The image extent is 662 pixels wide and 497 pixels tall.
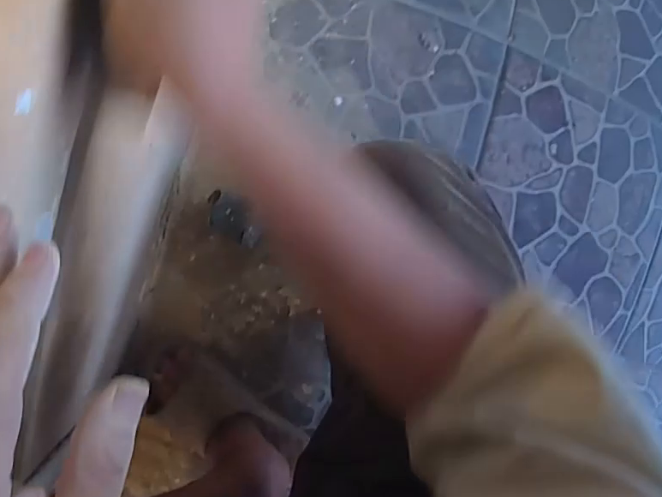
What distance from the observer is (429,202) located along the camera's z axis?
0.400 m

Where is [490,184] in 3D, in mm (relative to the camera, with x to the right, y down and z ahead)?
(184, -69, 574)

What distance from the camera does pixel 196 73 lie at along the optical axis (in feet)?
0.643

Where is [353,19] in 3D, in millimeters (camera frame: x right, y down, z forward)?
(36, -243, 531)

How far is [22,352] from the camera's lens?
0.123 meters

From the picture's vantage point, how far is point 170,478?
63.2cm

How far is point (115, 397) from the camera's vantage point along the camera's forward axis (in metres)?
0.149

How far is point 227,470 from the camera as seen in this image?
1.756ft

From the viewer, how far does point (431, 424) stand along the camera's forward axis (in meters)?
0.245

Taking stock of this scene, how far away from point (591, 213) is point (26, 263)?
0.622 m

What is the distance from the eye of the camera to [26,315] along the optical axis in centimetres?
12.6

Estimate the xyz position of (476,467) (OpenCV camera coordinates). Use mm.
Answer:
(67, 91, 207)

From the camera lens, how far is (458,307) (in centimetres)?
24.7
